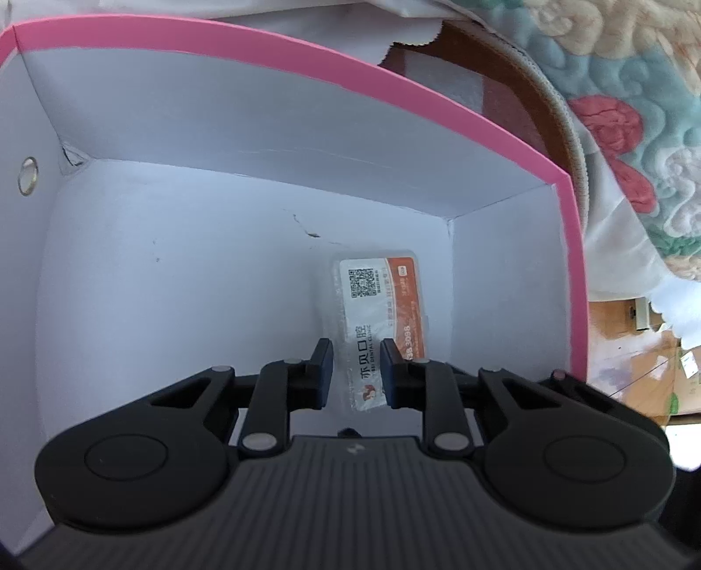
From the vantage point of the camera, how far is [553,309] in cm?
16.2

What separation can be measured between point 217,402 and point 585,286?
0.592 ft

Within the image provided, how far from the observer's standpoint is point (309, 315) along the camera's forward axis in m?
0.187

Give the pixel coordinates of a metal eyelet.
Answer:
(27, 175)

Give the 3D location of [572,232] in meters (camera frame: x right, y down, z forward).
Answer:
(0.125, -0.022, 0.156)

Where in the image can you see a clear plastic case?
(381, 307)

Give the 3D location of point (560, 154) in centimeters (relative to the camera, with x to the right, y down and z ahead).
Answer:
(12.6, -7.1, 16.2)

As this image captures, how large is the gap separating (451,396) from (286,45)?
11.6 centimetres

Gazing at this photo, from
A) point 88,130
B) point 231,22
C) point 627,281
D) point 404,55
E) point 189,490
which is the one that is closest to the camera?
point 189,490

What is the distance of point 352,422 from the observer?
187mm

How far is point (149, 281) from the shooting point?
14.9cm

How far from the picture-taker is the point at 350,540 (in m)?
0.037

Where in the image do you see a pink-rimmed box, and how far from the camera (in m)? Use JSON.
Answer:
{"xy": [438, 101], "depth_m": 0.114}

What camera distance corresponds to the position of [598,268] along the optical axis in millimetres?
231

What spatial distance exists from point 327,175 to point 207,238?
0.075 metres

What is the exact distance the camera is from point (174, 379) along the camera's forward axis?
0.147m

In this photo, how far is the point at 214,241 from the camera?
168mm

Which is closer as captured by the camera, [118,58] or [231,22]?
[118,58]

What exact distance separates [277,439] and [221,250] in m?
0.130

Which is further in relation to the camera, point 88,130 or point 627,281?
point 627,281
